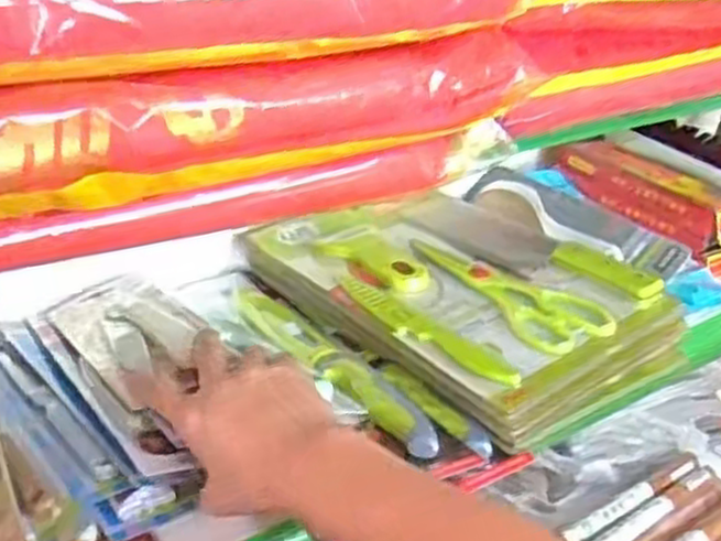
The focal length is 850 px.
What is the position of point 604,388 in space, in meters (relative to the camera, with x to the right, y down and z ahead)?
(0.193, 0.093, 0.657)

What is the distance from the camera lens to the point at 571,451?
941mm

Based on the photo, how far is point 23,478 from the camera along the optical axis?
501 mm

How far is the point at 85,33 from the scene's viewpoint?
0.257 metres

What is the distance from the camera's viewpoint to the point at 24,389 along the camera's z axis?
59.6cm

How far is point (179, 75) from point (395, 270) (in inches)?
16.42

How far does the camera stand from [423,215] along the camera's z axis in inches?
30.85

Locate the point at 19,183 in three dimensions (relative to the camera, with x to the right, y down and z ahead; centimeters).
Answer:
(-10.2, -2.6, 26.0)

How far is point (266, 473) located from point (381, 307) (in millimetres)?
230

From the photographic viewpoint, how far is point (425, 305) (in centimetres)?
67.0

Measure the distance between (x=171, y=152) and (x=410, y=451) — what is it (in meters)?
0.309

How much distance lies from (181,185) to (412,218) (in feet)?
1.624

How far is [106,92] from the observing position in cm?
27.5

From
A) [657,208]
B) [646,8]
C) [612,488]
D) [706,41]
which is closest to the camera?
[646,8]

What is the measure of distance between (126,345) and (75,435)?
0.075 meters

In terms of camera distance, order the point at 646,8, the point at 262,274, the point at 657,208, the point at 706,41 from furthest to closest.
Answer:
the point at 657,208, the point at 262,274, the point at 706,41, the point at 646,8

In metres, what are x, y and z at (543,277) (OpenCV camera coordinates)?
(0.150, 0.005, 0.689)

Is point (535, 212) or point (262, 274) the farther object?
point (535, 212)

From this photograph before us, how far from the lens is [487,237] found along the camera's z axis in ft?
2.452

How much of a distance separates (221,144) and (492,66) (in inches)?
4.81

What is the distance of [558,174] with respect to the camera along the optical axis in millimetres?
909

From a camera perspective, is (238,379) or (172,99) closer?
(172,99)

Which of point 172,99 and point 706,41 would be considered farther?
point 706,41
